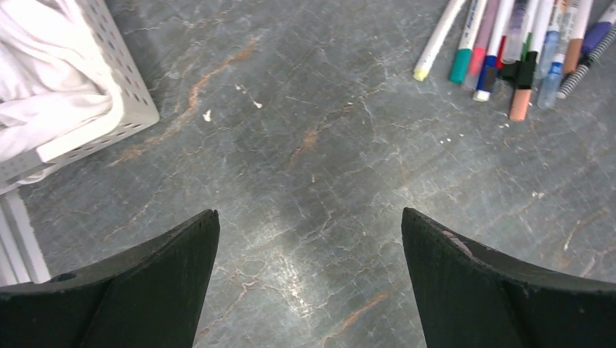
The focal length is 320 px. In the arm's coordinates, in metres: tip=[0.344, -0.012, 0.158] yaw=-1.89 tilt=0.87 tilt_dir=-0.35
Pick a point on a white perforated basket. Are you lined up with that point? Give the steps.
White perforated basket: pixel (33, 161)
Spot straight below the gripper: (305, 192)
Error right in the image ≈ -0.178 m
Error up in the image ≈ 0.029 m
Image right, in the arm's axes = (cos(yaw), sin(yaw)) = (cos(-1.89), sin(-1.89)) = (-0.314, -0.949)
Image up, in the arm's axes = (-sin(yaw), cos(yaw)) = (0.949, -0.314)
Move = error right × image right + error up × image up = -0.178 × (-0.314, -0.949) + 0.029 × (0.949, -0.314) = (0.083, 0.160) m
Goal = tip + move = (0.344, -0.012) + (0.083, 0.160) = (0.427, 0.148) m
Length of the move = √(0.083² + 0.160²) = 0.180 m
Lined up (within 0.02 m)? 0.180 ≥ 0.02, so no
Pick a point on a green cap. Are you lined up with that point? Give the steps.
Green cap: pixel (463, 56)
Spot straight below the gripper: (305, 192)
Error right in the image ≈ 0.147 m
Error up in the image ≈ 0.128 m
Image right, in the arm's axes = (cos(yaw), sin(yaw)) = (cos(-1.89), sin(-1.89)) = (-0.314, -0.949)
Image up, in the arm's axes = (-sin(yaw), cos(yaw)) = (0.949, -0.314)
Move = error right × image right + error up × image up = 0.147 × (-0.314, -0.949) + 0.128 × (0.949, -0.314) = (0.075, -0.180) m
Goal = tip + move = (0.344, -0.012) + (0.075, -0.180) = (0.419, -0.192) m
Length of the move = √(0.075² + (-0.180)²) = 0.195 m
Lined up (within 0.02 m)? 0.195 ≥ 0.02, so no
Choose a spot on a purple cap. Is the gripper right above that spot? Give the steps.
Purple cap: pixel (597, 32)
Spot straight below the gripper: (305, 192)
Error right in the image ≈ 0.284 m
Error up in the image ≈ 0.154 m
Image right, in the arm's axes = (cos(yaw), sin(yaw)) = (cos(-1.89), sin(-1.89)) = (-0.314, -0.949)
Image up, in the arm's axes = (-sin(yaw), cos(yaw)) = (0.949, -0.314)
Move = error right × image right + error up × image up = 0.284 × (-0.314, -0.949) + 0.154 × (0.949, -0.314) = (0.057, -0.318) m
Goal = tip + move = (0.344, -0.012) + (0.057, -0.318) = (0.401, -0.330) m
Length of the move = √(0.057² + (-0.318)²) = 0.323 m
Lined up (within 0.02 m)? 0.323 ≥ 0.02, so no
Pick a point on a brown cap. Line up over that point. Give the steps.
Brown cap: pixel (522, 93)
Spot straight below the gripper: (305, 192)
Error right in the image ≈ 0.207 m
Error up in the image ≈ 0.094 m
Image right, in the arm's axes = (cos(yaw), sin(yaw)) = (cos(-1.89), sin(-1.89)) = (-0.314, -0.949)
Image up, in the arm's axes = (-sin(yaw), cos(yaw)) = (0.949, -0.314)
Move = error right × image right + error up × image up = 0.207 × (-0.314, -0.949) + 0.094 × (0.949, -0.314) = (0.024, -0.226) m
Goal = tip + move = (0.344, -0.012) + (0.024, -0.226) = (0.368, -0.238) m
Length of the move = √(0.024² + (-0.226)²) = 0.227 m
Lined up to begin with (within 0.02 m)? 0.227 ≥ 0.02, so no
